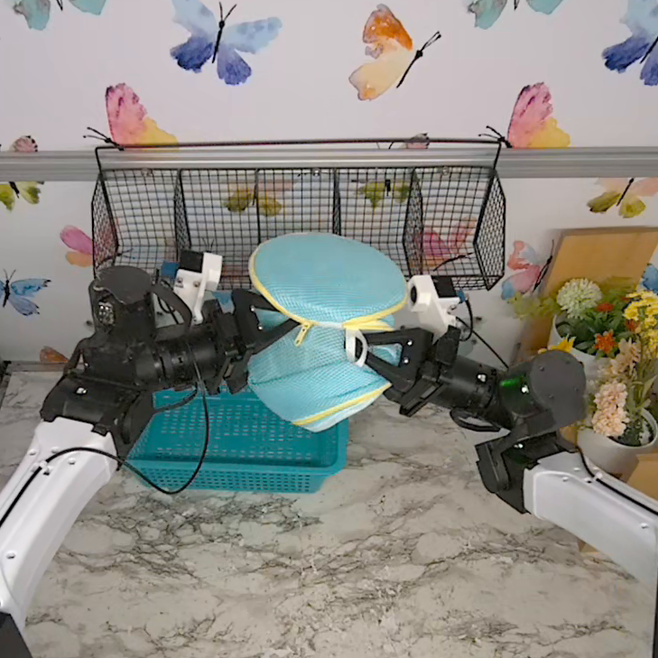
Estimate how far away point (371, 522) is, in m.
1.029
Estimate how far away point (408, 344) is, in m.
0.687
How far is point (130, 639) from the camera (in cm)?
91.2
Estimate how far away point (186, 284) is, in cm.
71.8
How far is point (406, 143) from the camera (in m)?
0.968
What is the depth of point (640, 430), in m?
0.971
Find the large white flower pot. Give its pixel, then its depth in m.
(599, 308), 0.994 m
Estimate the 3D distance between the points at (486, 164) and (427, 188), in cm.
8.5
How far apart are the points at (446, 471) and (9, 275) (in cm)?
78.8
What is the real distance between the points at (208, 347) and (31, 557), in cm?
27.2
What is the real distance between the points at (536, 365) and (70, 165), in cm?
68.6
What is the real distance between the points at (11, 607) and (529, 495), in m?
0.469
